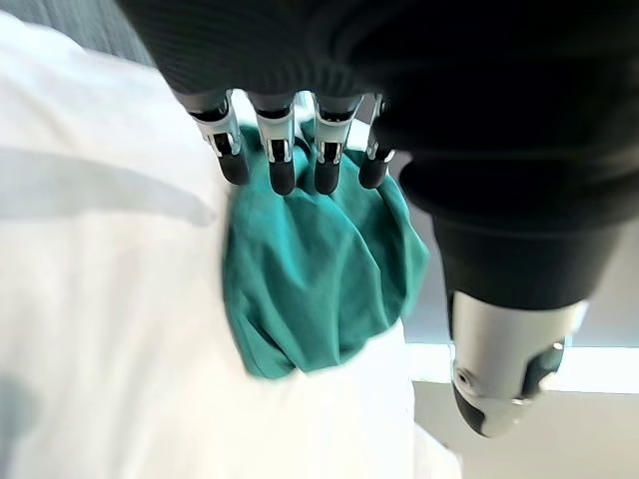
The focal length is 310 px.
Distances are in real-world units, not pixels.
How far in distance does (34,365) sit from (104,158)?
94mm

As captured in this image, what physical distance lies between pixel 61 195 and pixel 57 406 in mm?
87

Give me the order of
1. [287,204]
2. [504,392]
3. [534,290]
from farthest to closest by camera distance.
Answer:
[287,204], [504,392], [534,290]

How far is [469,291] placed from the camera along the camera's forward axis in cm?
7.4

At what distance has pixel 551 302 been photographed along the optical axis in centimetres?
6.5

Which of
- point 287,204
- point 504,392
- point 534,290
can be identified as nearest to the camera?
point 534,290

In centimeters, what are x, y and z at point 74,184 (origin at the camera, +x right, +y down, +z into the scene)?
(-11.2, -3.3, 13.9)

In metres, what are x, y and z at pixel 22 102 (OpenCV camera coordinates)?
(-0.124, -0.064, 0.126)

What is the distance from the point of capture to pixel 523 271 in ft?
0.202

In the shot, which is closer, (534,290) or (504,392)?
(534,290)

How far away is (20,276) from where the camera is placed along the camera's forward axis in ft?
0.392

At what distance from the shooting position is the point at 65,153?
136 millimetres

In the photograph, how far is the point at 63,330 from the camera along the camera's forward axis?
0.127 m

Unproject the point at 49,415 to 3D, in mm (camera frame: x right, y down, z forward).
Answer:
(-106, 61, 119)

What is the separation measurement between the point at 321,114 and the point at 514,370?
0.377 feet

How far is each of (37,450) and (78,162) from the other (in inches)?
4.64

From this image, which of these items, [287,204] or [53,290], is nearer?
[53,290]

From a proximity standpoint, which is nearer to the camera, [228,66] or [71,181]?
[228,66]

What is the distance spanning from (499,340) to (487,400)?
28 mm

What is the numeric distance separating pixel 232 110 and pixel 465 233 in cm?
10.0

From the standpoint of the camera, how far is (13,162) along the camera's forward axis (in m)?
0.123

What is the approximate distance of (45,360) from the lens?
0.396ft

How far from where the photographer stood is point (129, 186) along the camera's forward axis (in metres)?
0.158
